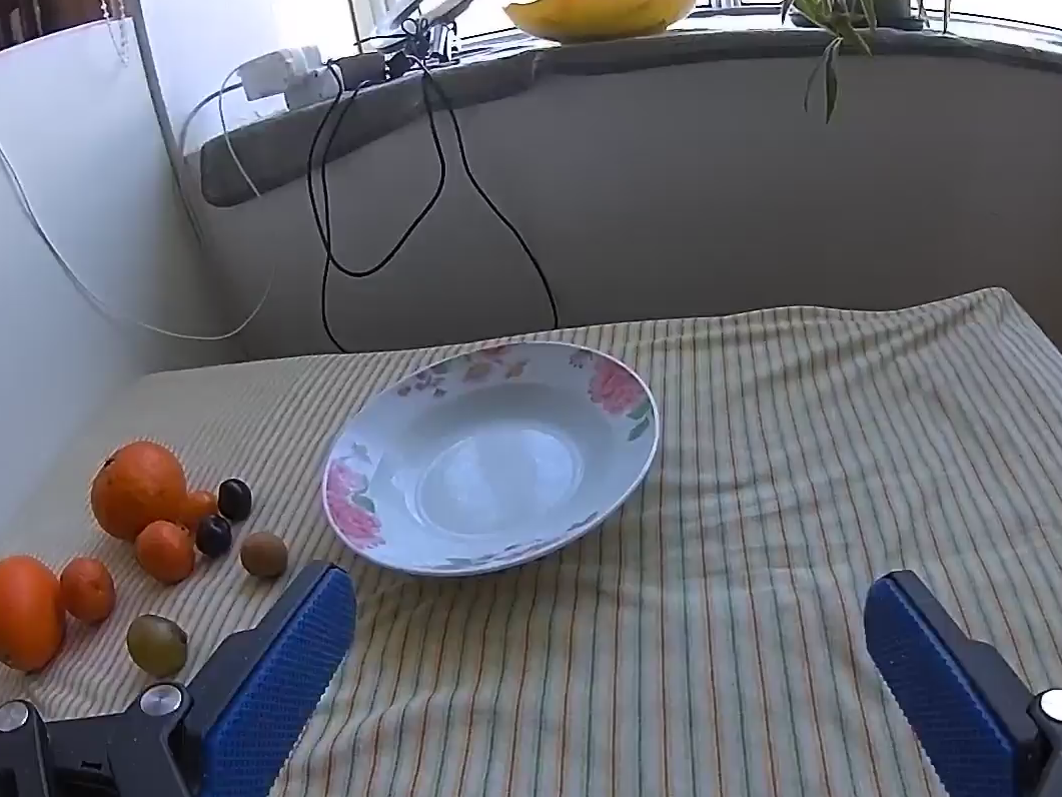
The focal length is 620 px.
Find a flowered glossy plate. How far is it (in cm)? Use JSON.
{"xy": [492, 457], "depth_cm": 33.8}
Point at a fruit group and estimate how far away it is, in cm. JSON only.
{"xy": [137, 489], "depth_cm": 30.2}
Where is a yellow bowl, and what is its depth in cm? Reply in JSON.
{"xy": [571, 14], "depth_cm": 47.4}
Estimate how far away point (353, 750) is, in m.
0.200
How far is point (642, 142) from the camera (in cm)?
53.9
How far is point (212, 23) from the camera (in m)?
0.581
